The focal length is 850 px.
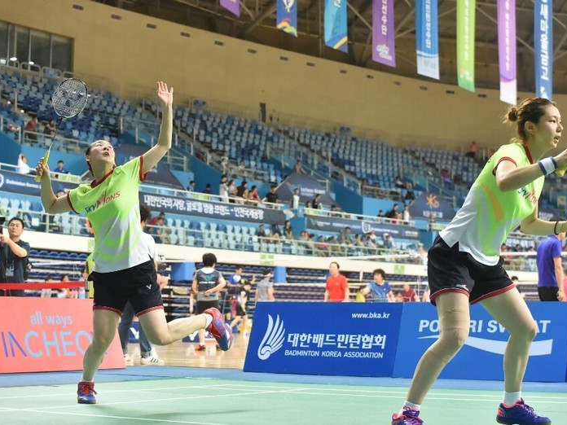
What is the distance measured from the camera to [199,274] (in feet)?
45.6

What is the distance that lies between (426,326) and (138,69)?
27509 millimetres

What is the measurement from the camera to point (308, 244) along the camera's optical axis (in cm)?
2838

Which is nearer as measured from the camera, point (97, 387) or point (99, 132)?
point (97, 387)

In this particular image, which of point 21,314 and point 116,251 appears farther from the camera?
point 21,314

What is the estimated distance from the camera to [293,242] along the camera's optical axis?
28.2 m

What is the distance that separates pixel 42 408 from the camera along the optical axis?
6.12 meters

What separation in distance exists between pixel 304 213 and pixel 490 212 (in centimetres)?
2619

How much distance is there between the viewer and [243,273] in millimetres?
26649

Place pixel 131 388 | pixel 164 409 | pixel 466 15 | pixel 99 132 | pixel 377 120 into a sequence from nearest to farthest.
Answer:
1. pixel 164 409
2. pixel 131 388
3. pixel 466 15
4. pixel 99 132
5. pixel 377 120

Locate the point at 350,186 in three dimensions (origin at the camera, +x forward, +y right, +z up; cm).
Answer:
(3739, 294, 116)

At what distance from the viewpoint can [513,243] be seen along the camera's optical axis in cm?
3446

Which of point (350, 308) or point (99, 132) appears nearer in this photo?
point (350, 308)

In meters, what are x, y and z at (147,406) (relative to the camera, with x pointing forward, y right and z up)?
(6.35, -1.02, -1.45)

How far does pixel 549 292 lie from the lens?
1103cm

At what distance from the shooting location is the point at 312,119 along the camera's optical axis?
40759 millimetres

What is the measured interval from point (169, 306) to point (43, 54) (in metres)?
14.8

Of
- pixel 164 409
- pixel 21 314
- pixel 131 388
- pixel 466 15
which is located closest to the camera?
pixel 164 409

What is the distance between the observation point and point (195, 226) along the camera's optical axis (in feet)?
88.7

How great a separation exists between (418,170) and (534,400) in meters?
34.8

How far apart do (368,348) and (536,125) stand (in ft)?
18.0

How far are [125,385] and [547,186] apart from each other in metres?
38.6

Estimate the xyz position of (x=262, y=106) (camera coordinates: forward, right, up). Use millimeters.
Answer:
(39089, -951, 4867)
